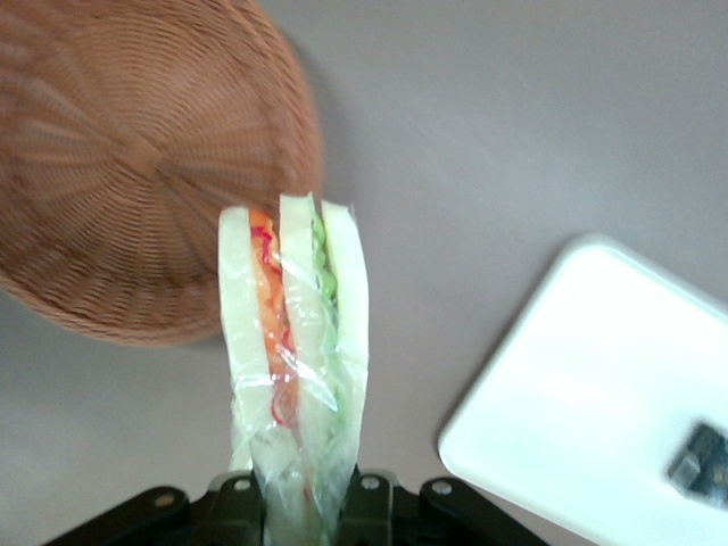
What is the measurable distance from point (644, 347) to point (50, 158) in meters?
0.551

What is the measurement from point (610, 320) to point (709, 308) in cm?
9.1

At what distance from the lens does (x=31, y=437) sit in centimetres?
44.2

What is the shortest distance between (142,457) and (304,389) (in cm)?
41.6

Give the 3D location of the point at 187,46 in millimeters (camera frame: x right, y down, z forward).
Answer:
(-138, -179, 337)

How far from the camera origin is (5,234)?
0.354 meters

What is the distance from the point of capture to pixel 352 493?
108 mm

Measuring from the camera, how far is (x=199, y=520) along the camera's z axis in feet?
0.339

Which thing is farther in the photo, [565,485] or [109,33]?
[565,485]

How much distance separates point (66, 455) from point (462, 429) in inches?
15.82

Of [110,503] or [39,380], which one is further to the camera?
[110,503]

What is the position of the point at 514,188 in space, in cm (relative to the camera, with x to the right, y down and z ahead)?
(12.8, -7.8, 38.1)

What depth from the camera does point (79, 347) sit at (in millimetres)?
418

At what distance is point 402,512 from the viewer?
105mm

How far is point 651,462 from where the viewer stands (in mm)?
444

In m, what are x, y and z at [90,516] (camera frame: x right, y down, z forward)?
(-0.293, 0.252, 0.464)

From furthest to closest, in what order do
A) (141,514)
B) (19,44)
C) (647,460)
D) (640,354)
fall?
(647,460)
(640,354)
(19,44)
(141,514)

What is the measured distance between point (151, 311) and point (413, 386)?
9.70 inches

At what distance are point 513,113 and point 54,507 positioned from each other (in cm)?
59.6

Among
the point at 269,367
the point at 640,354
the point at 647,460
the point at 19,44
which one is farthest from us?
the point at 647,460

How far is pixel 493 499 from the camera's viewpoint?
45.3cm

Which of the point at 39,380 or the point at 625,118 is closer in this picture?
the point at 625,118

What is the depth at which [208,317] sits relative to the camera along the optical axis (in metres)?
0.361
